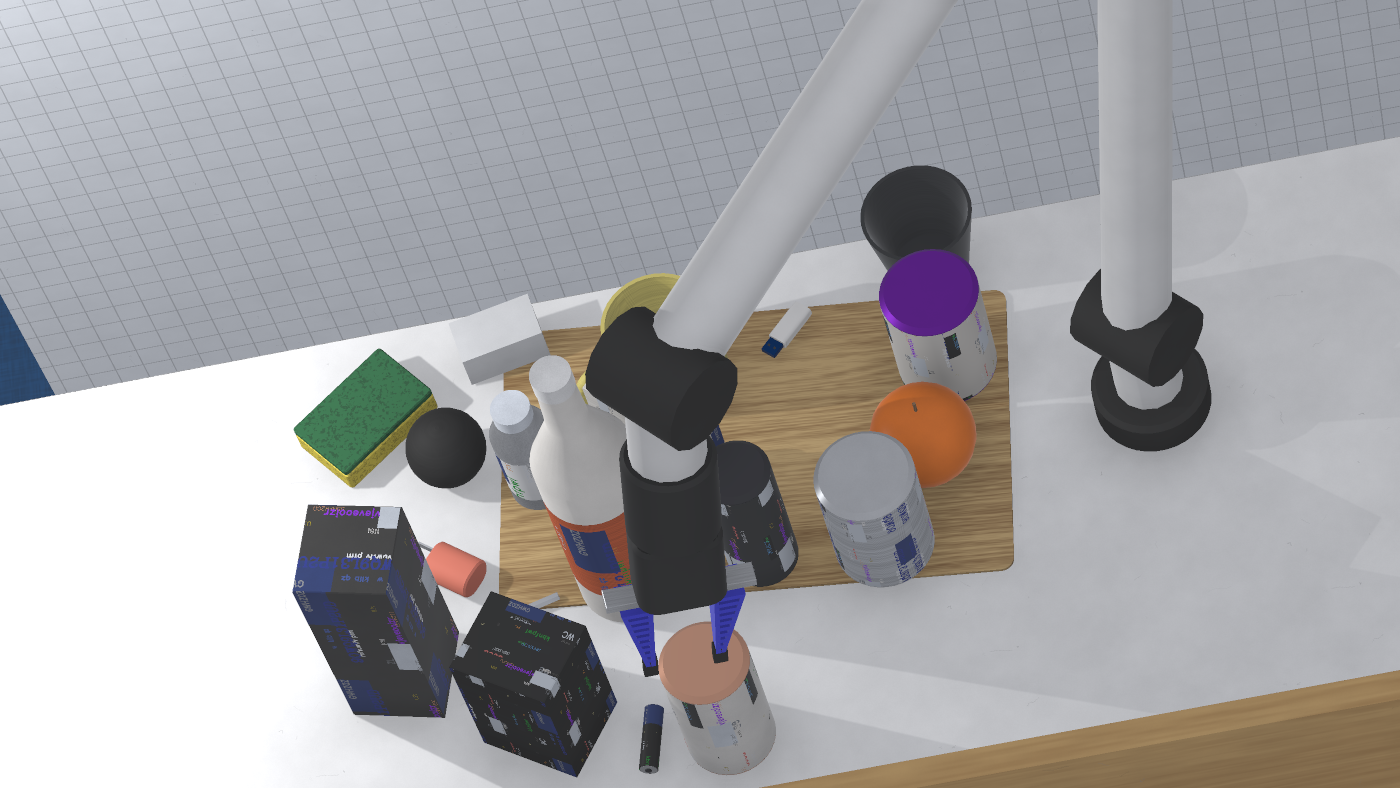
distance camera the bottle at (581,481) Around 4.01 m.
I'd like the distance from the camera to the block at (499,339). Estimated at 4.28 m.
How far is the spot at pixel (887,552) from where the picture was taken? That's 4.10 m.
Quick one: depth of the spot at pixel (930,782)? The spot at pixel (930,782) sits about 3.53 m away.
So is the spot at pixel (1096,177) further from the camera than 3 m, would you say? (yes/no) yes
